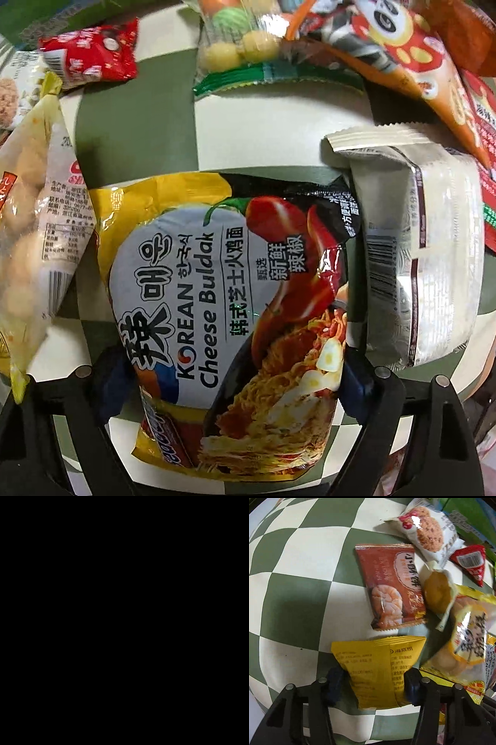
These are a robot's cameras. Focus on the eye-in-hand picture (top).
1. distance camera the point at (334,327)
68 mm.
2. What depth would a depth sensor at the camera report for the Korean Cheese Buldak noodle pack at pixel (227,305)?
71 mm.
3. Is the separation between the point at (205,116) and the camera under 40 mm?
No.
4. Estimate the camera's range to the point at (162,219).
80 mm.
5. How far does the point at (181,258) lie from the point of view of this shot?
75 mm.
